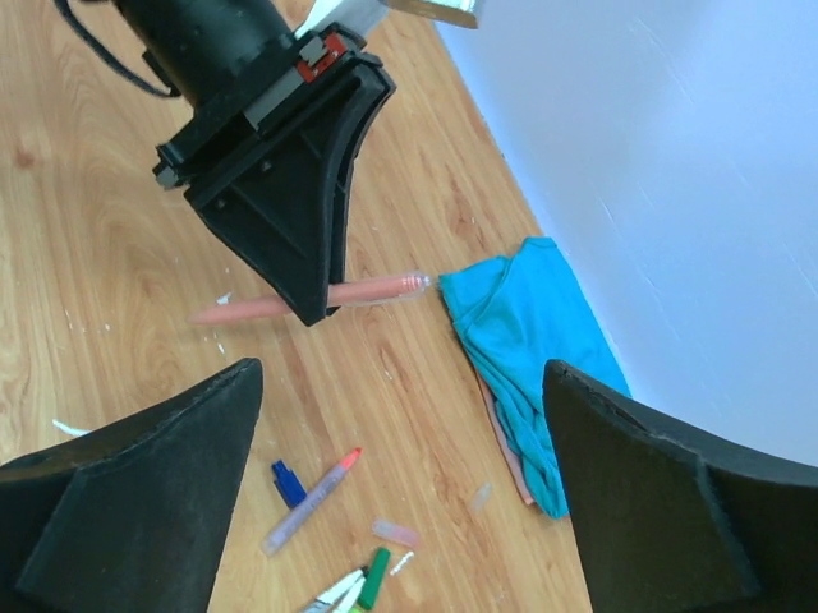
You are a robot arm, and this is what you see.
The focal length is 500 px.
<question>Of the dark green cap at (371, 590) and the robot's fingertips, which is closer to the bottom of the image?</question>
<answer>the dark green cap at (371, 590)</answer>
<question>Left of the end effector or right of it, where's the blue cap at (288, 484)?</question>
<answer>left</answer>
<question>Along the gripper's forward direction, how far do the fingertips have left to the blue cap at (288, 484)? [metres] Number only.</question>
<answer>0.05</answer>
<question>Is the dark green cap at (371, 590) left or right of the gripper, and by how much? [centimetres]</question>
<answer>left 2</answer>
